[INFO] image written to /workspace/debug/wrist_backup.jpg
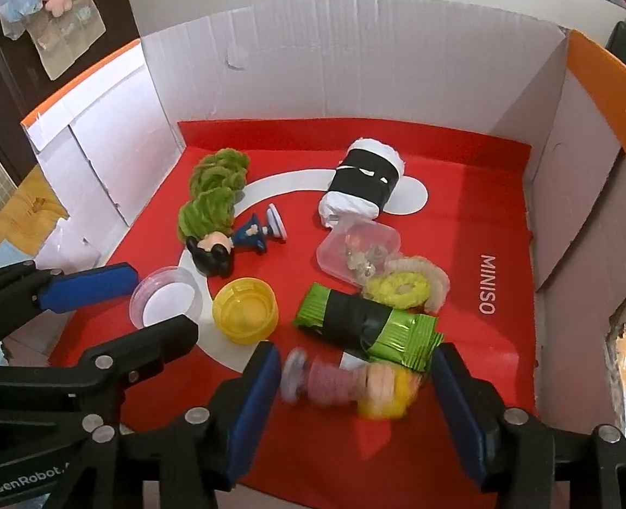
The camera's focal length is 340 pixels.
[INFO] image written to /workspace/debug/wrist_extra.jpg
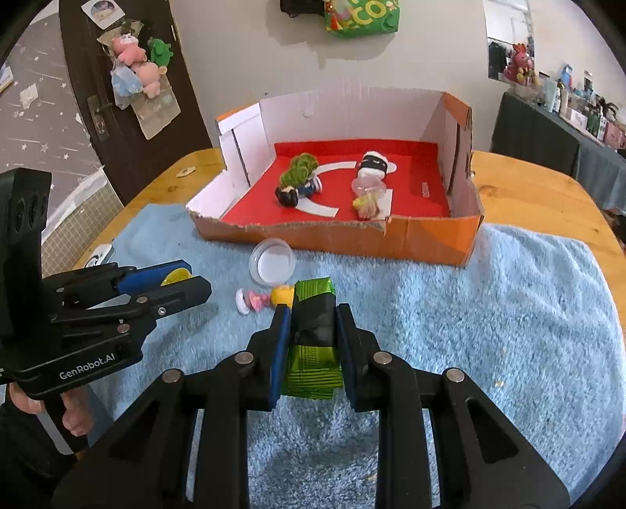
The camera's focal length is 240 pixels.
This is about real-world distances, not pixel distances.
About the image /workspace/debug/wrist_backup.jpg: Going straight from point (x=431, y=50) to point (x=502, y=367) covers 6.4 inches.
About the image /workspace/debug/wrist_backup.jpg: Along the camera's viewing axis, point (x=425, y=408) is 4.5 inches out.
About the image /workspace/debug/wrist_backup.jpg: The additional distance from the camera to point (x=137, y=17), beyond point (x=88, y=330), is 35.5 inches.
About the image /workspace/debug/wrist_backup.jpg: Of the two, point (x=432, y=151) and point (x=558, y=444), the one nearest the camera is point (x=558, y=444).
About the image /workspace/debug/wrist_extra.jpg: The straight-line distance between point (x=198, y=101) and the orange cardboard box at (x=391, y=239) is 67.7 inches.
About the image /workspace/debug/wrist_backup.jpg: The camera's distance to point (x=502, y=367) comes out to 4.6 inches.
